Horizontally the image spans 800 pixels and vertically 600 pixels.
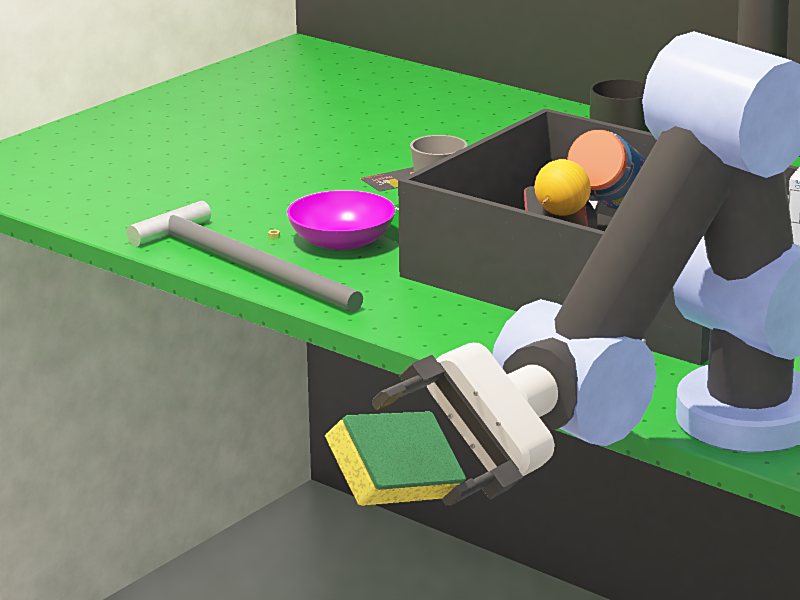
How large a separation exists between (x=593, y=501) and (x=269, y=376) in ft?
1.93

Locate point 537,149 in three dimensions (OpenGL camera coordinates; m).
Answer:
(0.169, 0.185, -2.708)

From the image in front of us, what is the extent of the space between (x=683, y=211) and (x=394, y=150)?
3.107 ft

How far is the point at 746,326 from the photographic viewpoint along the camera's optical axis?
2.10m

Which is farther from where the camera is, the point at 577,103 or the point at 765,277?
the point at 577,103

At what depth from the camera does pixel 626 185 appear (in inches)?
100.42

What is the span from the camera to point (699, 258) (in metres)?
2.14

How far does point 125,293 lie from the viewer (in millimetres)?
3252

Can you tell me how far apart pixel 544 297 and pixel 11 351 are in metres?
0.98

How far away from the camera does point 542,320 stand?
211.2cm

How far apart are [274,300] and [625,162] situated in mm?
433

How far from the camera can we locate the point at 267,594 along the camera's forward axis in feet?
11.15

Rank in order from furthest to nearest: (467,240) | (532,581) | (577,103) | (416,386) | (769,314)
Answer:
(532,581) > (577,103) > (467,240) > (769,314) > (416,386)

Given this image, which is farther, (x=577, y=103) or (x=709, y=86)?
(x=577, y=103)

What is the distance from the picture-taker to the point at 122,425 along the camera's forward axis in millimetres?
3322

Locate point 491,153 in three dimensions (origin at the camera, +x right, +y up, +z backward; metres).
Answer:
(0.109, 0.175, -2.626)

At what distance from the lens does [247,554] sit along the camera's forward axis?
11.505 ft
